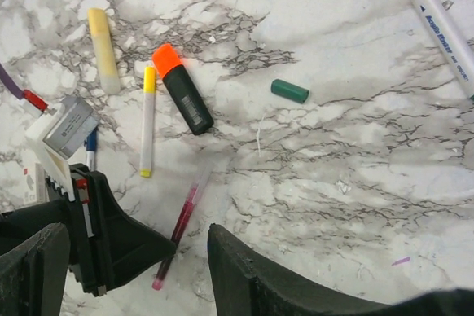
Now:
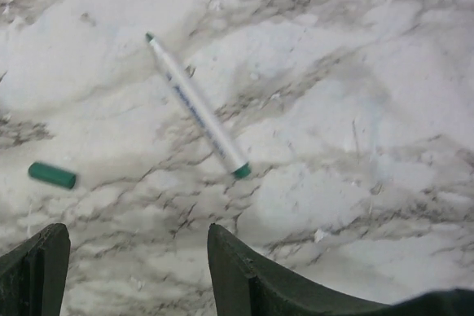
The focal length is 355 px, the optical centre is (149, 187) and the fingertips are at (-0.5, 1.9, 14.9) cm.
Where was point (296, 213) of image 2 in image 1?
out of view
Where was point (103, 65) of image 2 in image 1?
[357, 3]
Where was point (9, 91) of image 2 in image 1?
[268, 26]
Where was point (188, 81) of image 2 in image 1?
[443, 12]
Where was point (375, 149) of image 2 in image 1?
out of view
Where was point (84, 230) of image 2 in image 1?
[305, 136]
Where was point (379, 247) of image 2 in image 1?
out of view
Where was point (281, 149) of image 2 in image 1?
out of view
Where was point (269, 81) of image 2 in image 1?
out of view
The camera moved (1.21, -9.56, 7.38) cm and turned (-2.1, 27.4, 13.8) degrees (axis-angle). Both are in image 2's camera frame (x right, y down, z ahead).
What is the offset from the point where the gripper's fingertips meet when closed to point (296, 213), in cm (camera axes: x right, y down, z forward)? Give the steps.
In image 1: out of view, so can't triangulate
Estimated depth ≈ 22.3 cm
Right of the camera = (x - centre x) * depth / focal length = (296 - 149) * 22.3 / 355 = 9.2 cm
Down from the camera = (y - centre y) * depth / focal length = (213 - 187) * 22.3 / 355 = 1.6 cm
From the fingertips = (right, down, depth) - fingertips = (9.2, 1.6, 22.3) - (-0.5, 1.9, 14.9) = (9.7, -0.3, 7.4) cm
Is that point where the fingertips would close? no
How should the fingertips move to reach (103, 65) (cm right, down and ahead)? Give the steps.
In image 1: (357, 3)
Lens distortion: small
Without the rotation = (357, 3) rotated by (2.1, -27.4, -13.8) degrees = (126, -13)
Parallax in y = -13 - 65 = -78 px
Pixels from centre = -13 - 187 = -200 px
Depth = (focal length * move down - pixels from centre * move ahead) / parallax = (355 * (-9.56) - (-200) * 7.38) / (-78) = (-3393.8 - (-1476)) / (-78) = -1917.8 / (-78) = 24.6 cm
Right of the camera = (x - centre x) * depth / focal length = (103 - 149) * 24.6 / 355 = -3.2 cm
Down from the camera = (y - centre y) * depth / focal length = (65 - 187) * 24.6 / 355 = -8.5 cm
From the fingertips = (right, down, depth) - fingertips = (-3.2, -8.5, 24.6) - (-0.5, 1.9, 14.9) = (-2.7, -10.4, 9.7) cm
Is that point where the fingertips would close? no
